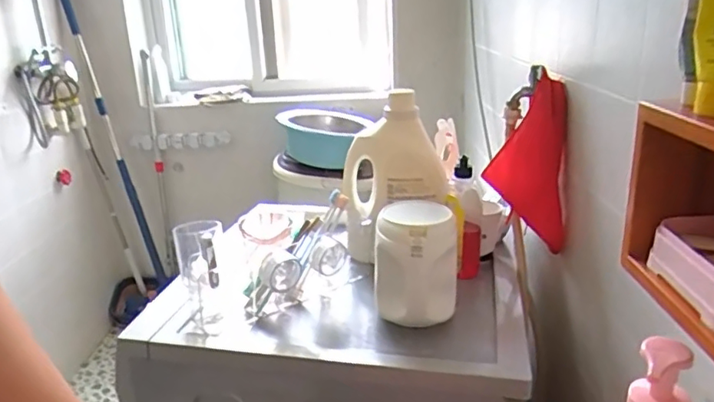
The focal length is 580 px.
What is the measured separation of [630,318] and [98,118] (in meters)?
1.93

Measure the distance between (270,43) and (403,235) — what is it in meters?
1.71

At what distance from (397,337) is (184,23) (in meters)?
1.81

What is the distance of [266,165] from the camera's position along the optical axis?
2.10 m

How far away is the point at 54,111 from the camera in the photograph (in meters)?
1.91

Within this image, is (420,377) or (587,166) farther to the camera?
(587,166)

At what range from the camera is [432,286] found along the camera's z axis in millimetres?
783

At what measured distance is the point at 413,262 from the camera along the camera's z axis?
2.540ft

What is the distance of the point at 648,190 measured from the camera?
45.0 centimetres

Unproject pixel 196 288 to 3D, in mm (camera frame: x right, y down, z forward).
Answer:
(-240, 130, 861)

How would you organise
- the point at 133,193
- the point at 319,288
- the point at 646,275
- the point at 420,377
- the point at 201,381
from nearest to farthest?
the point at 646,275, the point at 420,377, the point at 201,381, the point at 319,288, the point at 133,193

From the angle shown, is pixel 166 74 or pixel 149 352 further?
pixel 166 74

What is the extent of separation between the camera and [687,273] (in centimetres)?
40.8

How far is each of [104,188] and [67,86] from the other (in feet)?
1.31

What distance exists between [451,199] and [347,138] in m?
0.84

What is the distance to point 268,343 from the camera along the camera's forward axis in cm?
87.9

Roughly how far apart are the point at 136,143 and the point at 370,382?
1729mm

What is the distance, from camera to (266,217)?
3.406 ft

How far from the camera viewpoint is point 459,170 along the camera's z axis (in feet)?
3.12

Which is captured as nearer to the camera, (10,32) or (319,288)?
(319,288)

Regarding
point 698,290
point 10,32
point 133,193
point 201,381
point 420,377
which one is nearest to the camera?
point 698,290

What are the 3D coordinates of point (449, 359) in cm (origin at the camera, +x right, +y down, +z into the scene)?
(12.4, 21.2, 77.0)

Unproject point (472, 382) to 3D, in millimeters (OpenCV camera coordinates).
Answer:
(148, 232, 735)
